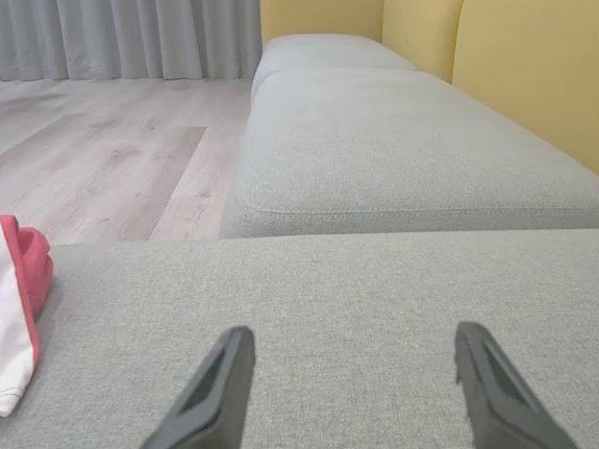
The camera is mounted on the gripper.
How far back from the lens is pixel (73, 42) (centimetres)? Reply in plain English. The distance between the lens and pixel (73, 42) is 368.3 centimetres.
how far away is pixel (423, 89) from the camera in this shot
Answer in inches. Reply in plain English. In this image, the depth of pixel (423, 89) is roughly 48.9 inches.
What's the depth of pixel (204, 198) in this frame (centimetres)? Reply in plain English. The distance from the camera to pixel (204, 198) is 163.9 centimetres.
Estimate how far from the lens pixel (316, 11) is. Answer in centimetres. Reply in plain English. The camera sees pixel (316, 11) at a depth of 276.3 centimetres.
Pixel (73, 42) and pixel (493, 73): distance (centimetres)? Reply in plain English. Pixel (73, 42) and pixel (493, 73) sit about 321.2 centimetres from each other.
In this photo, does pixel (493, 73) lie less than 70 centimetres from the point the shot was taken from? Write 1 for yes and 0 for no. 0
